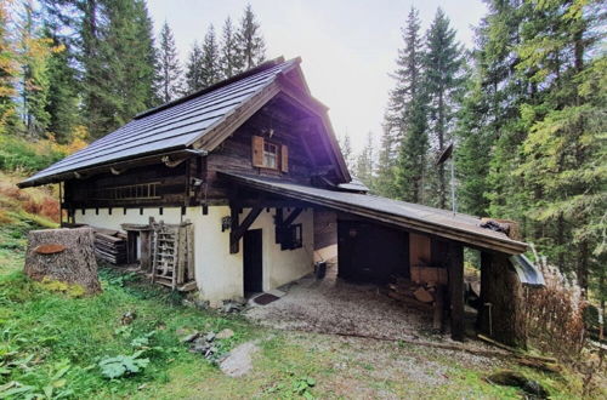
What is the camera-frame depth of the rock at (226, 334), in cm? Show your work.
Edge pixels: (215, 336), (234, 332)
Actual size parallel to the image plane ≈ 34.4 cm
Size in pixels = √((234 - 215)² + (336 - 332)²) = 19 px
Focal length ≈ 240 px
Depth = focal length × actual size / size in pixels = 240 × 34.4 / 19 = 434.5 cm
